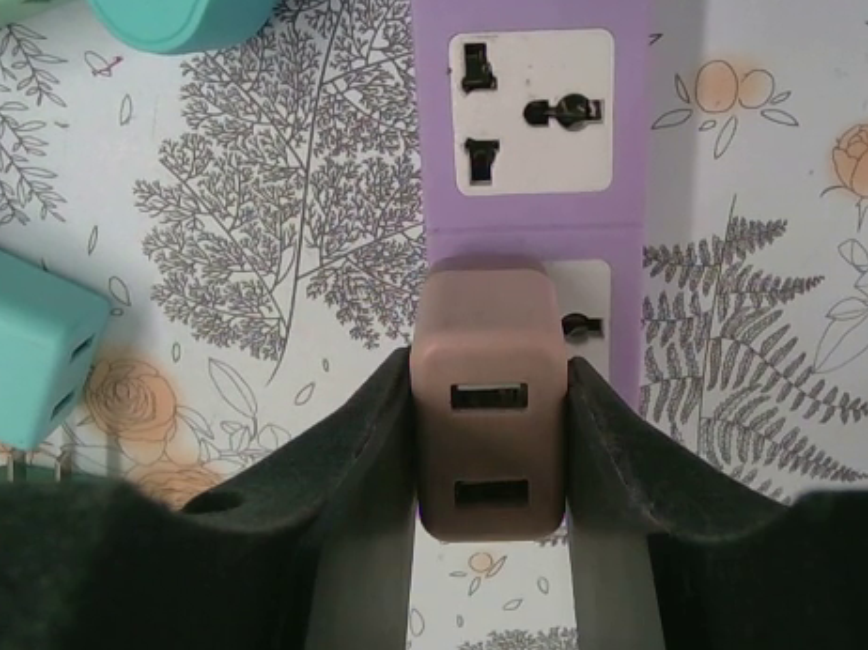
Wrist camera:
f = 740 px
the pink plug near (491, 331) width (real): 2.5 cm
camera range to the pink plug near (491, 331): 12.4 cm
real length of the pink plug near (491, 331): 5.1 cm
